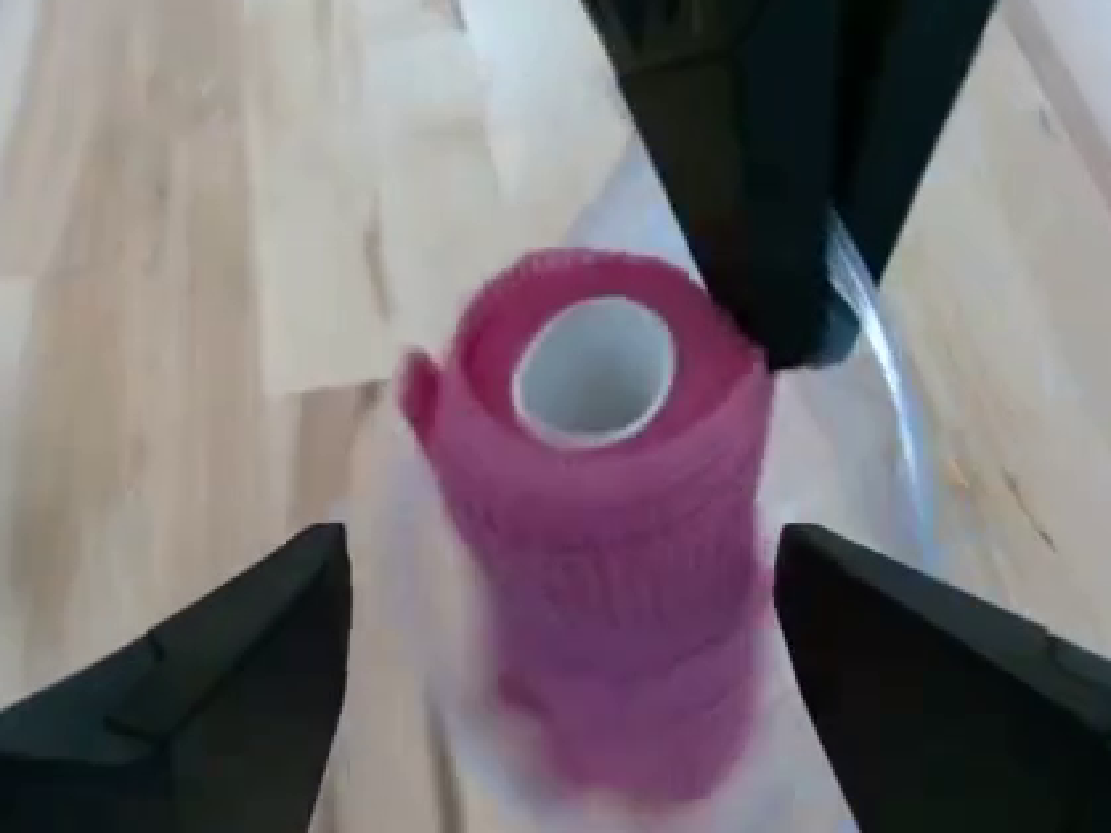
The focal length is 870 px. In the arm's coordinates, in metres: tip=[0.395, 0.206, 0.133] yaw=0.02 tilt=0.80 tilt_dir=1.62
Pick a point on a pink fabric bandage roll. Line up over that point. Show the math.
Pink fabric bandage roll: pixel (595, 492)
Going straight down, the gripper lands at: (580, 574)
Gap right in the image ≈ 0.001 m
Gap up in the image ≈ 0.002 m
Image right, in the arm's axes = (cos(yaw), sin(yaw)) = (cos(0.02), sin(0.02)) = (1.000, 0.020)
Image up, in the arm's axes = (-sin(yaw), cos(yaw)) = (-0.020, 1.000)
Move = gap right × image right + gap up × image up = 0.001 × (1.000, 0.020) + 0.002 × (-0.020, 1.000) = (0.001, 0.002) m
Goal = tip + move = (0.395, 0.206) + (0.001, 0.002) = (0.396, 0.208) m
Length of the move = √(0.001² + 0.002²) = 0.002 m
Lined up to begin with (within 0.02 m)? 0.002 < 0.02, so yes
